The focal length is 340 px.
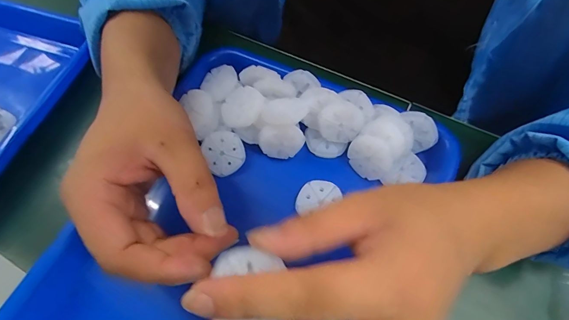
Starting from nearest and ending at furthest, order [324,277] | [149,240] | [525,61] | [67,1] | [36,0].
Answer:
[324,277] → [149,240] → [525,61] → [36,0] → [67,1]

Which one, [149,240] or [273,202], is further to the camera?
[273,202]

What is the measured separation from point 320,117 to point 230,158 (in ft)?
0.275

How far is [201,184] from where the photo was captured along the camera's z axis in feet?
0.580

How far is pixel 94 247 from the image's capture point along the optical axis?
16.8 centimetres

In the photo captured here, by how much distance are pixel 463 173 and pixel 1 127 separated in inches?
16.21

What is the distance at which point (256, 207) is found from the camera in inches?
11.69

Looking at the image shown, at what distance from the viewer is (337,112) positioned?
28.3cm

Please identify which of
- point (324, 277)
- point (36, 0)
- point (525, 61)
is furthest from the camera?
point (36, 0)

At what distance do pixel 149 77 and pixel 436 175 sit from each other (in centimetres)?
23.1

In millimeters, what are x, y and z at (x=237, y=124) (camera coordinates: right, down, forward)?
(-39, -29, 284)

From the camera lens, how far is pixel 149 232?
194mm

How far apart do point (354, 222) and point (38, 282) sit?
0.738 feet

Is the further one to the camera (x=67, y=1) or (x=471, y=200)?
(x=67, y=1)

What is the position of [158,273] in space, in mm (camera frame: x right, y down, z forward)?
(-64, 57, 171)

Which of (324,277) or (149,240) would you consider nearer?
(324,277)

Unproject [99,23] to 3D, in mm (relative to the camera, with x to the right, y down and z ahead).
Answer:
(-144, -106, 263)

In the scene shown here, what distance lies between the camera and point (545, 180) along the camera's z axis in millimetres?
203

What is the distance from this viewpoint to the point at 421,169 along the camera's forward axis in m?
0.288

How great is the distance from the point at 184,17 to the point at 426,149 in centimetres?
23.6

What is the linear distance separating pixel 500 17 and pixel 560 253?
6.28 inches

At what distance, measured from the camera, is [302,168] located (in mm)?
305

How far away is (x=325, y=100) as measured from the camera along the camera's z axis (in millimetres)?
283
